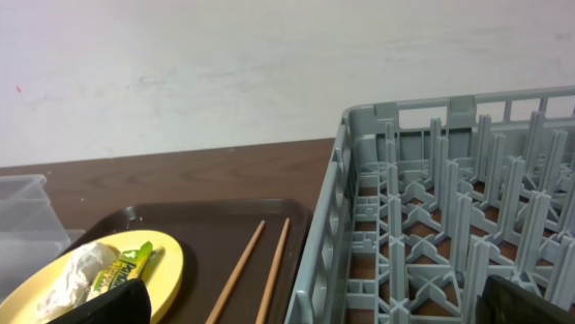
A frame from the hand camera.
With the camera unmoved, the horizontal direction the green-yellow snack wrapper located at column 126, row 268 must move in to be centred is right.
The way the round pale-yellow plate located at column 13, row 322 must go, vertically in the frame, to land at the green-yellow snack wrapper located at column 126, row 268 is up.
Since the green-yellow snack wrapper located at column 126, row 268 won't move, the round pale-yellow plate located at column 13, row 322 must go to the right in the image to meet it.
